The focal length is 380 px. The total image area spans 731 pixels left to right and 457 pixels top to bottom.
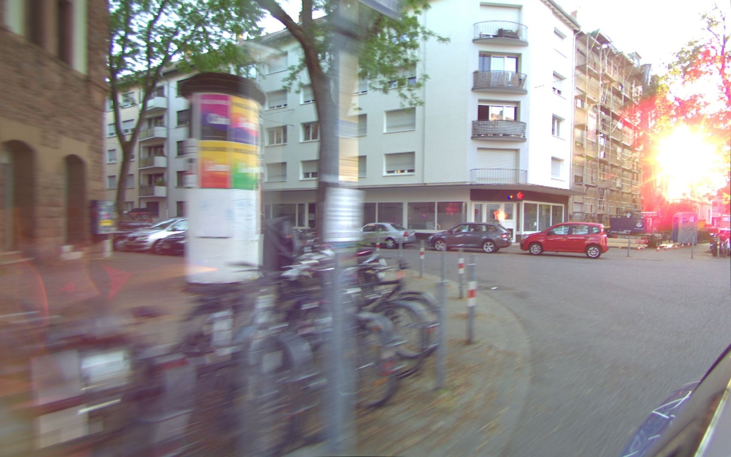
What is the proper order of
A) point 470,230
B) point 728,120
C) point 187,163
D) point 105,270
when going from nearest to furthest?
point 187,163, point 105,270, point 470,230, point 728,120

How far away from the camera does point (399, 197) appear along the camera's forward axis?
24.6 m

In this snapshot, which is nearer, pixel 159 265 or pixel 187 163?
pixel 187 163

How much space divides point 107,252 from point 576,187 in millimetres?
29139

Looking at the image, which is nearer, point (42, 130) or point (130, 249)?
point (42, 130)

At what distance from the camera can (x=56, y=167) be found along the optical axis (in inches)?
402

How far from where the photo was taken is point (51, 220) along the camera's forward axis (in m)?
10.1

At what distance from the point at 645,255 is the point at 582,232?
3778 mm

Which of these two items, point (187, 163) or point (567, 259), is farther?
point (567, 259)

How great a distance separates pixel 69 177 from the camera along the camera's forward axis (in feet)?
37.6

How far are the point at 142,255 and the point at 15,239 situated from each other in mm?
4759

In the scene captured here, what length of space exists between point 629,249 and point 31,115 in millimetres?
25272

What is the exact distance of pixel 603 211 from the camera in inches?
1131

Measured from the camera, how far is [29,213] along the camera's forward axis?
952 centimetres

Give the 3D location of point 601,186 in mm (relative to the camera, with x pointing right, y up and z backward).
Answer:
(19212, 2904, -30120)

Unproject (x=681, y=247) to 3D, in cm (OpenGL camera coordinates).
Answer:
(1898, -135, -2236)

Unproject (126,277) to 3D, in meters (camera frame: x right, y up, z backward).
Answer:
(-5.22, -1.15, -8.41)

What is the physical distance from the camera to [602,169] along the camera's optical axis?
3015 cm

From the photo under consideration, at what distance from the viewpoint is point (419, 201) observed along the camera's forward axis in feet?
86.9

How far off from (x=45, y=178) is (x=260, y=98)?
11306 mm

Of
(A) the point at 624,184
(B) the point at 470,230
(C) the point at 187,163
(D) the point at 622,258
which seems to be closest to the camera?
(C) the point at 187,163

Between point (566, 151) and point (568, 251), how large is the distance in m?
10.4

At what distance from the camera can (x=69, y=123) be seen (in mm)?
10827
